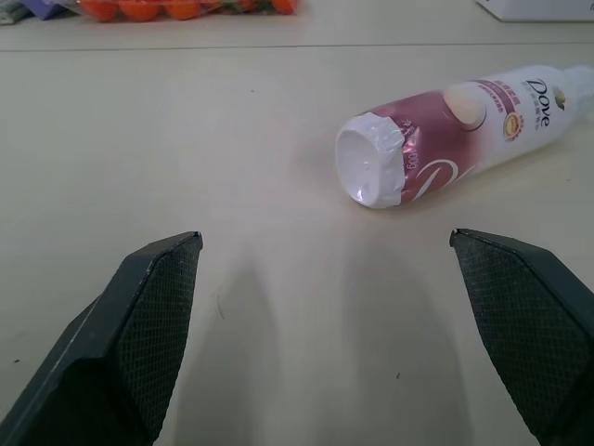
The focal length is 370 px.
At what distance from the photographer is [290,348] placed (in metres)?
0.107

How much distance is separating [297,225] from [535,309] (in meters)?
0.091

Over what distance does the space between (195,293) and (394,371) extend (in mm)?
66

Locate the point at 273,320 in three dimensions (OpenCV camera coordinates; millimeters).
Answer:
(-6, 30, 114)

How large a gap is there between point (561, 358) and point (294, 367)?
0.209ft

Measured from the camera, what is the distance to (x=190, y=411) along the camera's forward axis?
9.3 centimetres

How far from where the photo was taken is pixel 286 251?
13.5 cm

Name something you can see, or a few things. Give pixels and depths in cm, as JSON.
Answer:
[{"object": "tube", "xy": [454, 129], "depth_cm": 14.1}]

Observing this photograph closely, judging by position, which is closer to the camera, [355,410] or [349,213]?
[355,410]

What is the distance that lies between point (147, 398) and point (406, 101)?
0.132 m

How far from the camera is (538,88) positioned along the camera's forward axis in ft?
0.534

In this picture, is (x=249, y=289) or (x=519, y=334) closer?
(x=519, y=334)

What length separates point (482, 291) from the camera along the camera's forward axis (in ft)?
0.284

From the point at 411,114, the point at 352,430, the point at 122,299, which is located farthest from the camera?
the point at 411,114

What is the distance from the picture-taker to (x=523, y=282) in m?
0.071

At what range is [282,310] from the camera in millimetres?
116

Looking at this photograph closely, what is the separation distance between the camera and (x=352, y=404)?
0.313ft

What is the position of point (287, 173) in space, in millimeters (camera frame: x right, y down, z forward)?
(-3, -23, 171)
